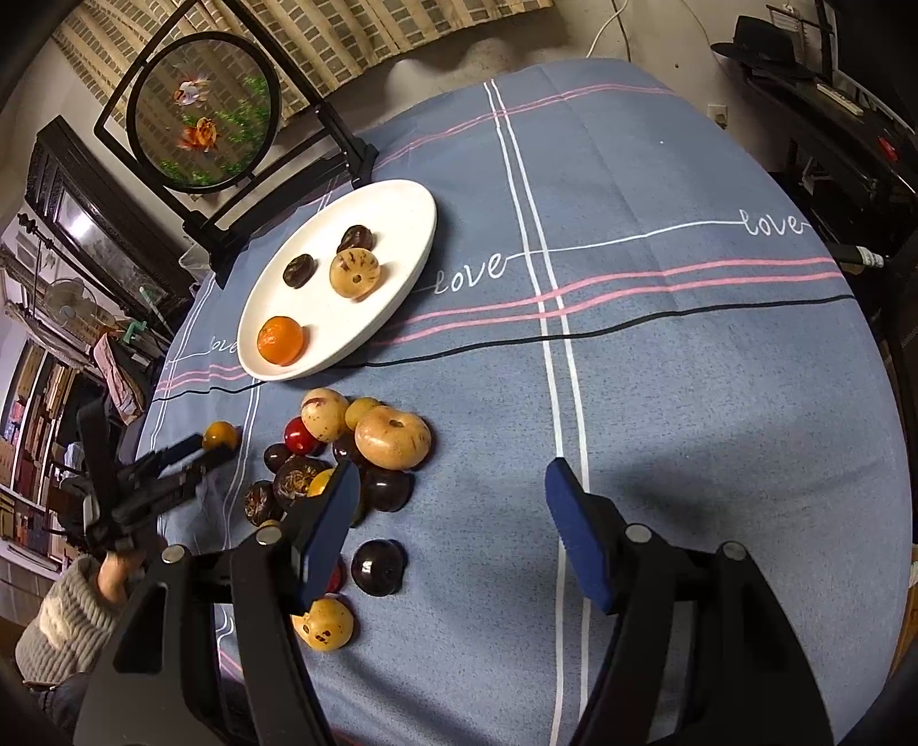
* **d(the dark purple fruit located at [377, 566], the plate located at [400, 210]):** 13.0 inches
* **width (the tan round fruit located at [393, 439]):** 1.8 inches
